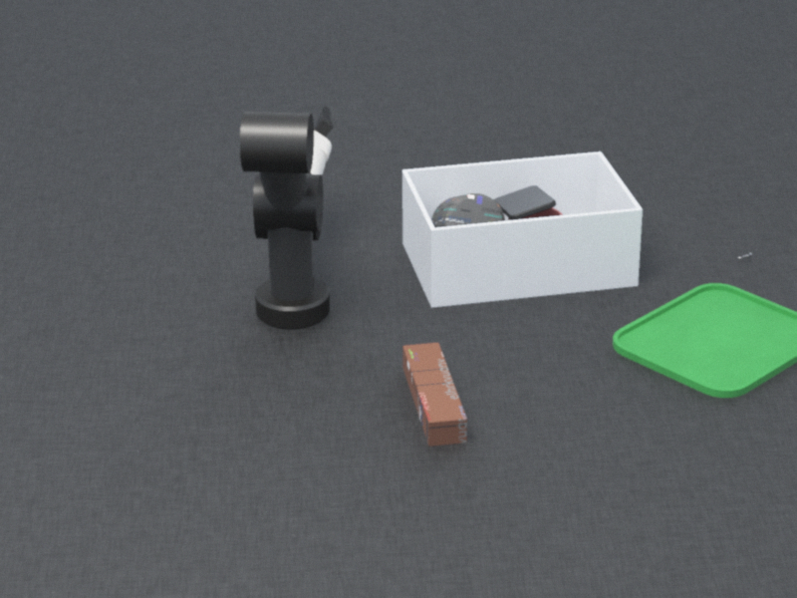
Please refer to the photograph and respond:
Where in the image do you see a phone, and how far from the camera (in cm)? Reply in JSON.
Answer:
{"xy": [525, 202], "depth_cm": 269.3}

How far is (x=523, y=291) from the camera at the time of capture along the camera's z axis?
267.0cm

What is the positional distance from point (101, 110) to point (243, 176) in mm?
384

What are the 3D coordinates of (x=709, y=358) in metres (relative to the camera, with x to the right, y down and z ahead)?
(0.412, 0.078, 2.517)

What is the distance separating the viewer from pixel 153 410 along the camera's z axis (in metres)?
2.42

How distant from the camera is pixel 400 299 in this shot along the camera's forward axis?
8.769 ft

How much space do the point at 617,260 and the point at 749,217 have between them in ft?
1.05

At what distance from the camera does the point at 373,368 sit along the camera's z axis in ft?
8.23

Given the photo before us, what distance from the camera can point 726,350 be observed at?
8.316 feet

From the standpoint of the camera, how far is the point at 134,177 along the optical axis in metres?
3.04

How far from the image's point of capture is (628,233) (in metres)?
2.66

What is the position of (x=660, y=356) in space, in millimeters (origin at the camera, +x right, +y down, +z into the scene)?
(347, 76, 2522)

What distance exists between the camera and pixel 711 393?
2.44m

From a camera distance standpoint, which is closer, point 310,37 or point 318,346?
point 318,346

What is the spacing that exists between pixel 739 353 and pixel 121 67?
4.665ft

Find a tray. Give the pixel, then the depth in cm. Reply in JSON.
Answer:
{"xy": [713, 340], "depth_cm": 255.8}

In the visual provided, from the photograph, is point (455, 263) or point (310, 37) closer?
point (455, 263)

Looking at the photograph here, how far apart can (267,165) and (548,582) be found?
0.67 m

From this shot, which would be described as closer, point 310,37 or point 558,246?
point 558,246
